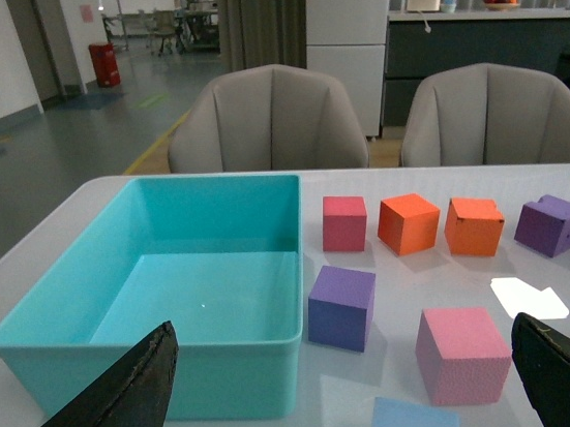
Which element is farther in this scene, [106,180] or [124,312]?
[106,180]

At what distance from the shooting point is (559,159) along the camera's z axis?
961 mm

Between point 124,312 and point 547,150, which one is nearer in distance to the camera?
point 124,312

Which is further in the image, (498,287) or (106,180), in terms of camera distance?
(106,180)

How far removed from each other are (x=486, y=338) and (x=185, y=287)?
0.342m

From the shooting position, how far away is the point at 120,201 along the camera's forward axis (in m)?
0.529

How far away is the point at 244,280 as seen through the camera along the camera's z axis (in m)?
0.520

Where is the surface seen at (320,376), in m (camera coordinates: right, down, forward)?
(0.034, 0.157, 0.389)

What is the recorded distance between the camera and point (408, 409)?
281 mm

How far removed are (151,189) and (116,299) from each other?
0.519 ft

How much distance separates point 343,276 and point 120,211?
0.296 meters

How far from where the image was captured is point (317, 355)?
1.352 feet

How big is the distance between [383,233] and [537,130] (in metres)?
0.671

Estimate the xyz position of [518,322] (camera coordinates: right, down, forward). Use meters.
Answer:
(0.056, 0.026, 0.095)

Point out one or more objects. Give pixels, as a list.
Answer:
- teal bin (235, 374)

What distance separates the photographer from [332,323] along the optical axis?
39.8cm

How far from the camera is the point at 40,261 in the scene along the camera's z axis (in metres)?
0.590

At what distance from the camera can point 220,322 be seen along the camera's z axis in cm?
45.7
